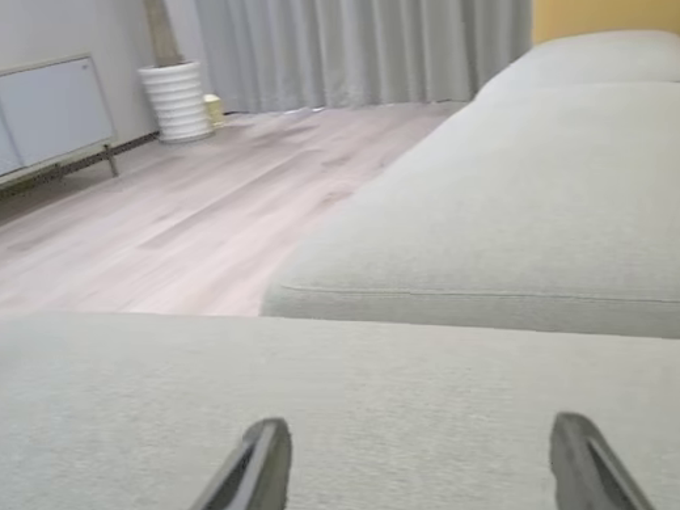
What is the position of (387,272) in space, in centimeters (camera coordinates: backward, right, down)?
(-68.5, 5.0, 1.8)

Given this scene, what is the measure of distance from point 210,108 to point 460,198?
3.320 metres

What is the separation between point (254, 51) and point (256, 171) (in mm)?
1670

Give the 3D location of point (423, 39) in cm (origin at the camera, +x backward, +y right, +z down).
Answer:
(-386.6, 48.3, -118.2)

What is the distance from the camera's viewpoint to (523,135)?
3.371 ft

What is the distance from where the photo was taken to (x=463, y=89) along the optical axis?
12.694 ft

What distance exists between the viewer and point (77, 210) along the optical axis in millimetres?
2634

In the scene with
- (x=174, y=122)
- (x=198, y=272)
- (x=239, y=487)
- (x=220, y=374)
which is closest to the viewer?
(x=239, y=487)

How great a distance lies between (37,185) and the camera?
3.215 meters

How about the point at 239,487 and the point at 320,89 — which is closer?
the point at 239,487

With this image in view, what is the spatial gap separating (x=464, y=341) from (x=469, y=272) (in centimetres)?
20.1

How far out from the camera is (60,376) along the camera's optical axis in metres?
0.495

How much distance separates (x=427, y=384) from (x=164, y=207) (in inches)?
87.42

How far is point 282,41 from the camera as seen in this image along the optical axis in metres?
4.209

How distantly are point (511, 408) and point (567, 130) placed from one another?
769mm

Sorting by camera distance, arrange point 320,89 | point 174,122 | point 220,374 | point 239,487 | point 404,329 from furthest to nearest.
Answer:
point 320,89
point 174,122
point 404,329
point 220,374
point 239,487

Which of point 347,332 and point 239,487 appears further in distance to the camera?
point 347,332

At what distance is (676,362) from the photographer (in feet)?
1.263

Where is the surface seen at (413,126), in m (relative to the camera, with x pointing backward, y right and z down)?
(-3.316, 0.368, -0.617)

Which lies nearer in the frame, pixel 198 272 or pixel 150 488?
pixel 150 488

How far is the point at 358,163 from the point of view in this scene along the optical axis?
8.936 feet

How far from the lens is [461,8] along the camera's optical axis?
3.730 meters

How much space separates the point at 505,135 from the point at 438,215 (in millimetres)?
351
